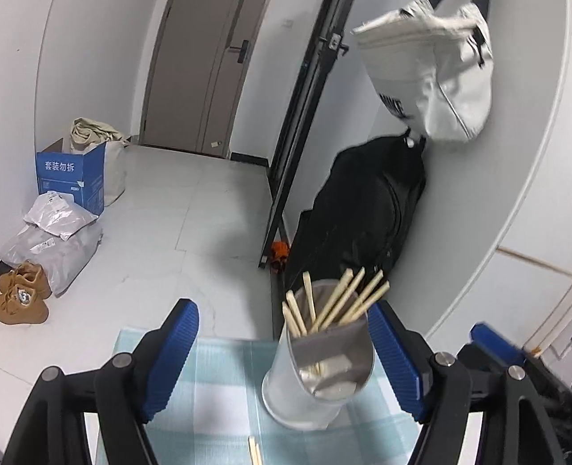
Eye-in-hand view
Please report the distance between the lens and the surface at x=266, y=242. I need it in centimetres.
The depth is 117.6 cm.

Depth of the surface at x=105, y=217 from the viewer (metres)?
1.187 m.

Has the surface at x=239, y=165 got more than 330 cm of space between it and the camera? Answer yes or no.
no

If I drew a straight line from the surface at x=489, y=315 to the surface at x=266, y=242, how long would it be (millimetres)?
It comes to 907 mm.

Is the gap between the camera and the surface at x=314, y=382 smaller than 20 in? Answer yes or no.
yes

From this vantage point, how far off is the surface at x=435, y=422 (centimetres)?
4.8 cm from the camera.

